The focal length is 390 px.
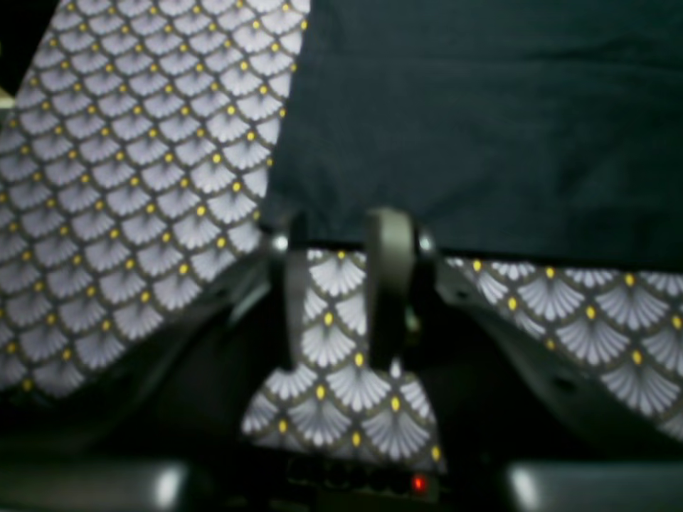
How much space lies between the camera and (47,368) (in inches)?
9.13

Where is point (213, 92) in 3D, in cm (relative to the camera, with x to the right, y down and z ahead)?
(-9.6, -12.2, 28.9)

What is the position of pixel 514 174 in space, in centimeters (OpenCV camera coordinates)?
(10.4, -4.9, 23.3)

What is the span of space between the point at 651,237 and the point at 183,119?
0.309 meters

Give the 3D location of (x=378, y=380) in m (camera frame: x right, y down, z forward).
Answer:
(0.019, 0.066, 0.204)

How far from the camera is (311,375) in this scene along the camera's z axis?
210 millimetres

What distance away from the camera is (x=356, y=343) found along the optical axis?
213mm

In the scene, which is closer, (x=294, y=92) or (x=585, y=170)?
(x=585, y=170)

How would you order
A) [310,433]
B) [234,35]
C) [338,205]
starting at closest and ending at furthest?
[310,433] < [338,205] < [234,35]

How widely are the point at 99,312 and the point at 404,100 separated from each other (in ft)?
0.790

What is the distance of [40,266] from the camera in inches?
10.17

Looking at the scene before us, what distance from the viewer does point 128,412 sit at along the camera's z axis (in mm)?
53

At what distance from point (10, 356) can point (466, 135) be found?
1.045 ft

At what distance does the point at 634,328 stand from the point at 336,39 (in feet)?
0.879

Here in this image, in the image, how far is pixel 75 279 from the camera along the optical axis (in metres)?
0.251

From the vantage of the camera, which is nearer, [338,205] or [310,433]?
[310,433]

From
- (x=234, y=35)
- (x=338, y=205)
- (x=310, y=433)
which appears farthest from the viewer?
(x=234, y=35)

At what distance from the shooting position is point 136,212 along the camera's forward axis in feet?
0.861

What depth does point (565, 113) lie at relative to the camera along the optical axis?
242 mm

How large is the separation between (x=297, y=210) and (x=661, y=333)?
20.8cm

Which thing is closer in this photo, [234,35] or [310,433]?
[310,433]

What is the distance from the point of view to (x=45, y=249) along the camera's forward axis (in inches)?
10.31

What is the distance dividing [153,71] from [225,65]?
61 mm
